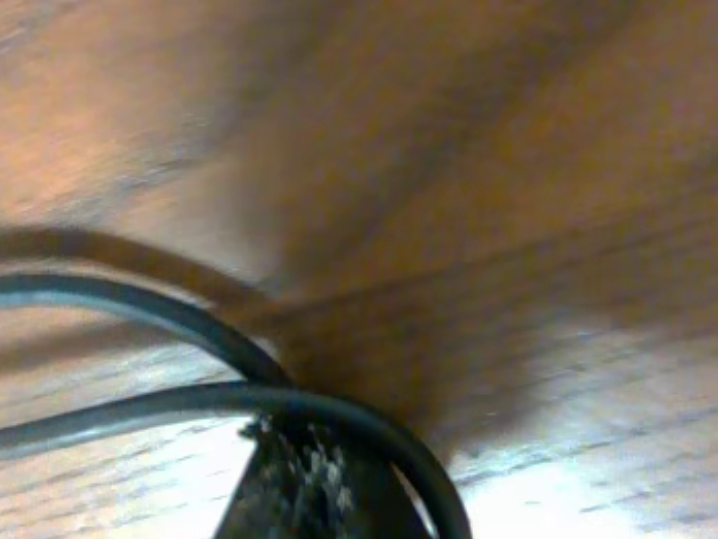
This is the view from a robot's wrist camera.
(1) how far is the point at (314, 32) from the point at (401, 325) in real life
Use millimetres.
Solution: I'd say 39 millimeters.
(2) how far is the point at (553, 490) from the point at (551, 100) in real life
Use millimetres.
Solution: I'd say 53 millimeters.
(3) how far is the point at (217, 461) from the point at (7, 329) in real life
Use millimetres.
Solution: I'd say 38 millimeters.
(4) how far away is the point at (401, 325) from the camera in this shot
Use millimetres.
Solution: Its depth is about 91 millimeters.
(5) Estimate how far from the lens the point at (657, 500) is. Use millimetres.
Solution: 95 millimeters or so.
